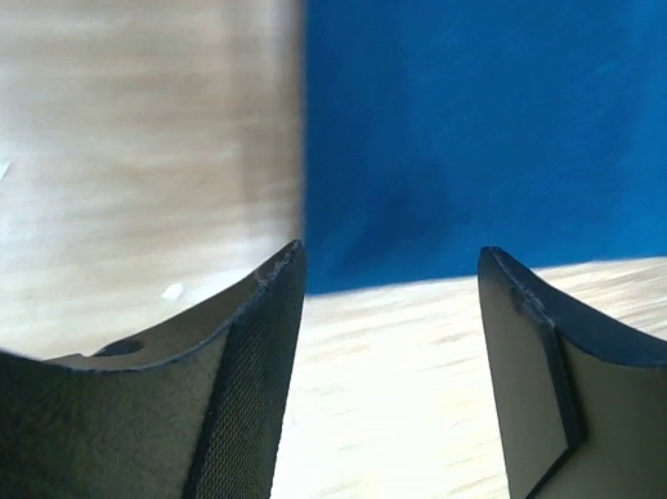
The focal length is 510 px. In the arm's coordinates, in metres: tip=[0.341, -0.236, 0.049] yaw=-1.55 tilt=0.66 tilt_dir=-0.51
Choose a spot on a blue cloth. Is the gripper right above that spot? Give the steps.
Blue cloth: at (544, 61)
Spot straight below the gripper: (359, 215)
Error right in the image ≈ 0.070 m
Error up in the image ≈ 0.053 m
Image right, in the arm's axes = (cos(yaw), sin(yaw)) = (cos(-1.55), sin(-1.55)) = (0.021, -1.000)
Image up, in the arm's axes = (-sin(yaw), cos(yaw)) = (1.000, 0.021)
Move = error right × image right + error up × image up = 0.070 × (0.021, -1.000) + 0.053 × (1.000, 0.021) = (0.054, -0.069) m
Target = tip + move = (0.341, -0.236) + (0.054, -0.069) = (0.395, -0.305) m
Distance to move = √(0.054² + (-0.069)²) = 0.088 m
Lined up (within 0.02 m)? 0.088 ≥ 0.02, so no
